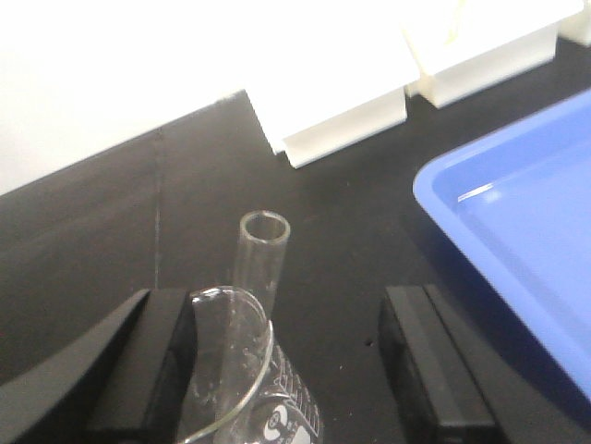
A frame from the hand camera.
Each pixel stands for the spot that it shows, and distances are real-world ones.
The segment joining pixel (244,282) and pixel (522,141) has a length of 265 mm.
Pixel (244,282) has a depth from the camera of 186 mm.
The estimated distance from pixel (199,124) to pixel (294,421) is 499 mm.
The camera sees pixel (294,421) at a depth of 222 mm.
The camera is separated from pixel (332,362) by 294 mm.
